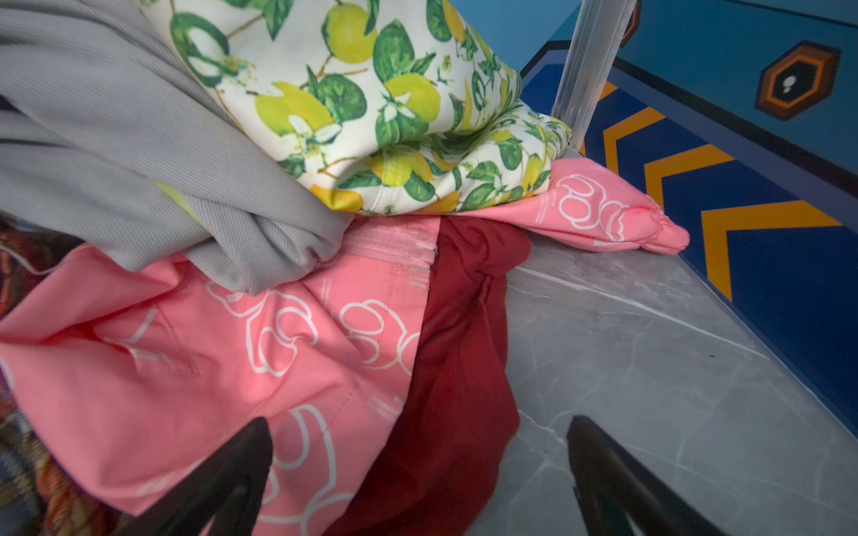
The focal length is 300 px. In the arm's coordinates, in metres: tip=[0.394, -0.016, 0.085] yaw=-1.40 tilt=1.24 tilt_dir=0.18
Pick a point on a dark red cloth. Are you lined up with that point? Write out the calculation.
Dark red cloth: pixel (427, 488)
Spot straight below the gripper: (418, 469)
Gap right in the picture ~ 0.003 m
Gap up in the picture ~ -0.006 m
Picture right, in the arm's axes = (cos(yaw), sin(yaw)) = (cos(-1.40), sin(-1.40)) = (0.170, -0.985)
Picture up, in the arm's axes = (-sin(yaw), cos(yaw)) = (0.985, 0.170)
Move = gap right * picture right + gap up * picture up = 0.003 * (0.170, -0.985) + (-0.006) * (0.985, 0.170) = (-0.005, -0.004) m
Goal = tip + move = (0.394, -0.016) + (-0.005, -0.004) = (0.389, -0.020) m
Length of the move = sqrt((-0.005)**2 + (-0.004)**2) = 0.006 m
Lined up (within 0.02 m)? 0.006 < 0.02, so yes
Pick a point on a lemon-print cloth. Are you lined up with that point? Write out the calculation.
Lemon-print cloth: pixel (373, 94)
Spot straight below the gripper: (418, 469)
Gap right in the picture ~ -0.016 m
Gap up in the picture ~ 0.100 m
Picture right, in the arm's axes = (cos(yaw), sin(yaw)) = (cos(-1.40), sin(-1.40)) = (0.170, -0.985)
Picture up, in the arm's axes = (-sin(yaw), cos(yaw)) = (0.985, 0.170)
Move = gap right * picture right + gap up * picture up = -0.016 * (0.170, -0.985) + 0.100 * (0.985, 0.170) = (0.096, 0.033) m
Goal = tip + move = (0.394, -0.016) + (0.096, 0.033) = (0.490, 0.017) m
Length of the move = sqrt(0.096**2 + 0.033**2) = 0.102 m
Lined up (within 0.02 m)? 0.102 >= 0.02, so no
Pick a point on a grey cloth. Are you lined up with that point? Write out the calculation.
Grey cloth: pixel (120, 123)
Spot straight below the gripper: (418, 469)
Gap right in the picture ~ -0.097 m
Gap up in the picture ~ 0.071 m
Picture right, in the arm's axes = (cos(yaw), sin(yaw)) = (cos(-1.40), sin(-1.40)) = (0.170, -0.985)
Picture up, in the arm's axes = (-sin(yaw), cos(yaw)) = (0.985, 0.170)
Move = gap right * picture right + gap up * picture up = -0.097 * (0.170, -0.985) + 0.071 * (0.985, 0.170) = (0.053, 0.108) m
Goal = tip + move = (0.394, -0.016) + (0.053, 0.108) = (0.447, 0.092) m
Length of the move = sqrt(0.053**2 + 0.108**2) = 0.120 m
Lined up (within 0.02 m)? 0.120 >= 0.02, so no
